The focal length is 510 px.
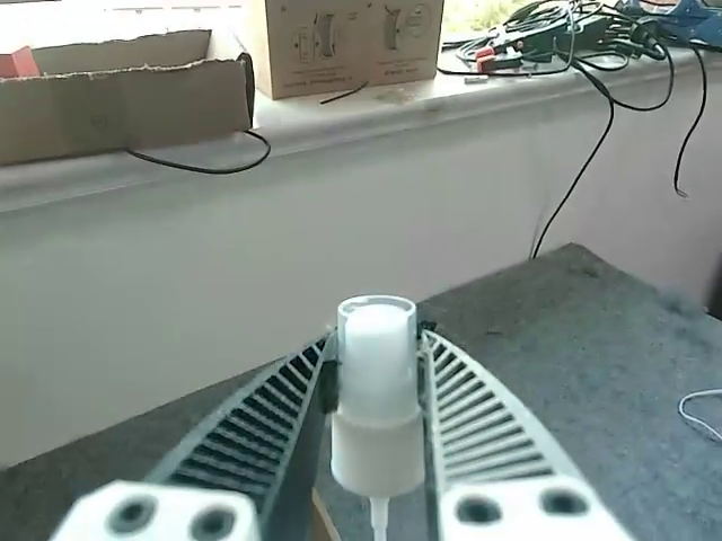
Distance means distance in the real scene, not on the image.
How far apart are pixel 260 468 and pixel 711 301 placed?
4.586ft

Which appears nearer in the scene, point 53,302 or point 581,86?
point 53,302

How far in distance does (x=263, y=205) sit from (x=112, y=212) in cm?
12.6

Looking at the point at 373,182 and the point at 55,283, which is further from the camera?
the point at 373,182

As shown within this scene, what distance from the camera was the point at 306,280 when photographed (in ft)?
1.757

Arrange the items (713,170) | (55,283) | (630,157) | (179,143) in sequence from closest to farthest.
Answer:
(179,143) < (55,283) < (630,157) < (713,170)

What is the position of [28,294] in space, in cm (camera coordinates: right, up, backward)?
(-25.6, -2.0, -39.6)

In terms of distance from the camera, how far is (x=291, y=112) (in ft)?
1.480

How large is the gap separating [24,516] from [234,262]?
0.879 feet

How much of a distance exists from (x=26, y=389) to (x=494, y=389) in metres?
0.453

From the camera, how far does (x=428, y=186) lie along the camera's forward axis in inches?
22.39

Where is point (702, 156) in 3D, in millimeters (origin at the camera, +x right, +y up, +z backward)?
(587, 194, -875)

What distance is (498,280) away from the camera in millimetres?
696

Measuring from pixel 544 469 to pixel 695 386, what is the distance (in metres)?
0.547

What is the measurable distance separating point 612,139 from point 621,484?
47.9 cm

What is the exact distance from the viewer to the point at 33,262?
387mm

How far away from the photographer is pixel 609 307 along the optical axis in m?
0.638

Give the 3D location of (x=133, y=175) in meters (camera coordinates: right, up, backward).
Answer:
(-0.167, 0.069, -0.377)

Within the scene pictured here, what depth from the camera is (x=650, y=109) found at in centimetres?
73.2

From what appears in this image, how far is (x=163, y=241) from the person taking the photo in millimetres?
434

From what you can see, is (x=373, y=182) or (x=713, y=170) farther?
(x=713, y=170)

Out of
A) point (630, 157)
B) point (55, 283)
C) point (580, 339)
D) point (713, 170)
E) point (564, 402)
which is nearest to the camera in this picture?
point (55, 283)

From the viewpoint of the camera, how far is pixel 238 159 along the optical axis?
392 mm
